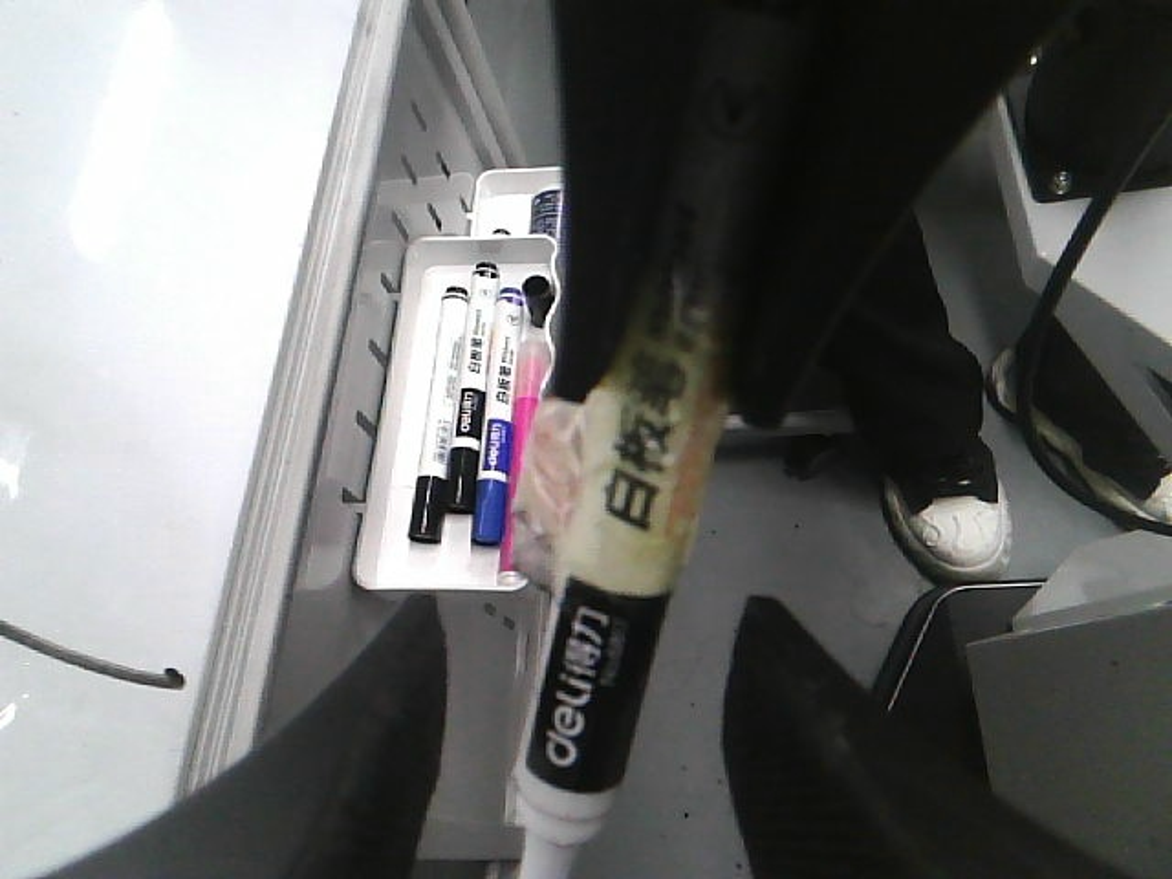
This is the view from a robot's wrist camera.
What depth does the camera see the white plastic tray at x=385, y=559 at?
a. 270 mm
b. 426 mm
b. 426 mm
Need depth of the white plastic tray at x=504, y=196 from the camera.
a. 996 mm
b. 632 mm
b. 632 mm
